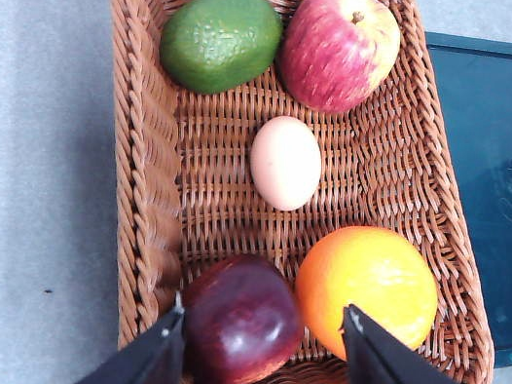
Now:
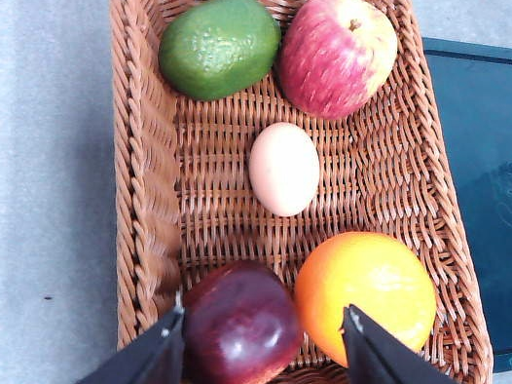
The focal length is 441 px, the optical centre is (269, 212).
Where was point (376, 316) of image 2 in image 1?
[376, 314]
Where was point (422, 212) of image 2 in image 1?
[424, 207]
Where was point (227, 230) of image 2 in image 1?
[228, 224]
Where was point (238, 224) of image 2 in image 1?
[240, 218]
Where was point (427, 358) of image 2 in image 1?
[428, 353]
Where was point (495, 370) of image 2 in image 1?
[496, 365]
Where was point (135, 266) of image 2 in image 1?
[136, 259]
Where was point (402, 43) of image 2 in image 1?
[405, 37]
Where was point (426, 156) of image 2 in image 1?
[428, 150]
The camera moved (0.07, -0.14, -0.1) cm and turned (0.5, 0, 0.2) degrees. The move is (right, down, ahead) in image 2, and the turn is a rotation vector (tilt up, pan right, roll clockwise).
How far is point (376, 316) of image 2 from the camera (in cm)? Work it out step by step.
Match in image 1: (376, 314)
Lens distortion: small
Corrected for the turn = (376, 314) rotated by (-0.5, 0, -0.2) degrees = (377, 318)
Shift in y = 318 - 316 = 2 px, too small to triangulate
Estimated depth ≈ 22.8 cm
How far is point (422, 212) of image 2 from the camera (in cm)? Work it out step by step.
Match in image 1: (424, 207)
Lens distortion: small
Corrected for the turn = (424, 207) rotated by (-0.5, 0, -0.2) degrees = (424, 210)
Shift in x = 424 - 422 = 2 px, too small to triangulate
Estimated depth ≈ 27.8 cm
